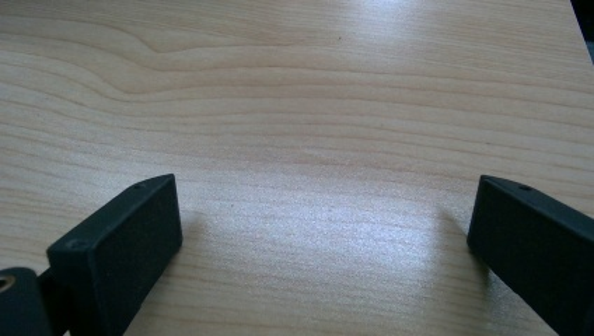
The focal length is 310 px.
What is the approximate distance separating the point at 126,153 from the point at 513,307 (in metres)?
0.137

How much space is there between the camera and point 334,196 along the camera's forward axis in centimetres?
10.8

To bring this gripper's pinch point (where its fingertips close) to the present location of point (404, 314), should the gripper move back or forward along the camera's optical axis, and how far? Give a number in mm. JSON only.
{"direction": "back", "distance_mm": 22}

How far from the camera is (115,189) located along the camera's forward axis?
0.101 m

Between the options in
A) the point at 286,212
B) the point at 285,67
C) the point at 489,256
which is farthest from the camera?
the point at 285,67

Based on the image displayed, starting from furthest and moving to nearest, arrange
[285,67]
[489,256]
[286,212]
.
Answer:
1. [285,67]
2. [286,212]
3. [489,256]

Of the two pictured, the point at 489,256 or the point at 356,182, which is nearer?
the point at 489,256

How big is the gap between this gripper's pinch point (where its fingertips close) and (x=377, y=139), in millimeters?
31

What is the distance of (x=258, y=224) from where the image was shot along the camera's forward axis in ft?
0.338

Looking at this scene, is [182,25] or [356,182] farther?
[182,25]

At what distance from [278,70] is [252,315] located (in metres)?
0.099

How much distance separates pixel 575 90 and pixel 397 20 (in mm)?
84

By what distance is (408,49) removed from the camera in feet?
0.469

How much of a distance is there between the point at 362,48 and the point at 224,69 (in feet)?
0.212

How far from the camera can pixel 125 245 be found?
0.064 metres

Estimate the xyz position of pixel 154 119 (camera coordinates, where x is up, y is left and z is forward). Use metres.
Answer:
(0.020, 0.058, 0.124)

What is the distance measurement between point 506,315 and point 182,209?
0.105 meters

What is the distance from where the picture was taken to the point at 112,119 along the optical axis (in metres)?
0.124

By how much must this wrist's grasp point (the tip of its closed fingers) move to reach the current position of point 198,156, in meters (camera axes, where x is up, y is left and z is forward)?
(0.013, 0.046, 0.003)

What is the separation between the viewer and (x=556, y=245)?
2.42 inches

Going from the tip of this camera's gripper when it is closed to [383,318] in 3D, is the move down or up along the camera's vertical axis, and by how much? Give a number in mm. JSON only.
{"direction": "down", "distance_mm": 36}

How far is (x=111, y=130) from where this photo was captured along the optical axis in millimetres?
121

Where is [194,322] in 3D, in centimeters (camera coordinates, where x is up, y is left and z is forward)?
(-4.5, 3.0, 8.9)

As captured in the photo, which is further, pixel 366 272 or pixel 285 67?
pixel 285 67

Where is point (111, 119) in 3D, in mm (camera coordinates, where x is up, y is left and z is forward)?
(20, 75, 124)

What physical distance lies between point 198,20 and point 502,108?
0.147m

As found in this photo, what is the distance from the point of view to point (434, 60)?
139 mm
